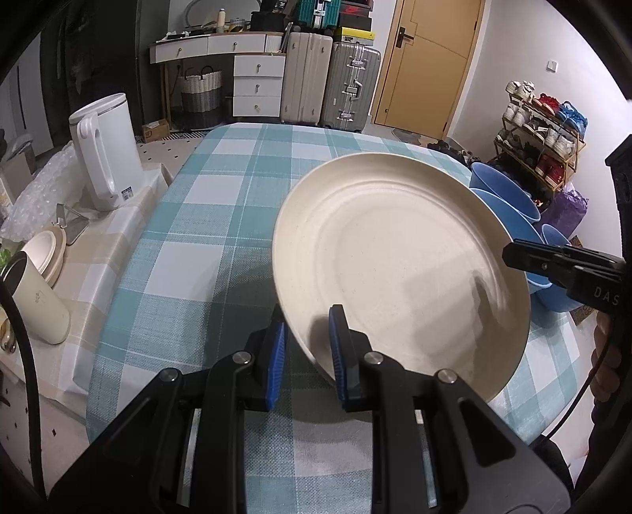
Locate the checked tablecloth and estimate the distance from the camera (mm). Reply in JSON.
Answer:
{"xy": [221, 190], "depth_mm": 380}

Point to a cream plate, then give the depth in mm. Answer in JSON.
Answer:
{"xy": [394, 269], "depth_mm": 174}

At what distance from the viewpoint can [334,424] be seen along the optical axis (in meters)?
0.175

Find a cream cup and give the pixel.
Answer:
(34, 299)

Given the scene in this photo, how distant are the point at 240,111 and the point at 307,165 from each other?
5.601 ft

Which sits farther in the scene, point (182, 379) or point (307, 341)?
point (307, 341)

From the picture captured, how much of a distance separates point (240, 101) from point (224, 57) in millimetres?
461

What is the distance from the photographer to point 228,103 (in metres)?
1.790

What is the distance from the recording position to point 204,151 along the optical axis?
0.472 meters

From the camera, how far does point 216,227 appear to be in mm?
321

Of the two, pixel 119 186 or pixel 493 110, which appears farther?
pixel 493 110

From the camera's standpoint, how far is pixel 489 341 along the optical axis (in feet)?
0.484

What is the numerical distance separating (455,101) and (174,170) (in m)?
3.029

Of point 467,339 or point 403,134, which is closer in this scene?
point 467,339

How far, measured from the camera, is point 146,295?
0.232 metres

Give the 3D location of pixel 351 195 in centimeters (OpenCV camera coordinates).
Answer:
(3.5, -4.2, 19.4)

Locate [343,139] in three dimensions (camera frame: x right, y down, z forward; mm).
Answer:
(90, -284, 596)

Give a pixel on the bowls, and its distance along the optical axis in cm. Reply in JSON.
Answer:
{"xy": [502, 190], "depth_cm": 43.6}

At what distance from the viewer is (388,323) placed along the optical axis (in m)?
0.151

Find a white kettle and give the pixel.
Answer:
(106, 155)

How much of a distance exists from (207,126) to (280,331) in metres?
2.182

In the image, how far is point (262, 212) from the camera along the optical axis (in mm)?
356
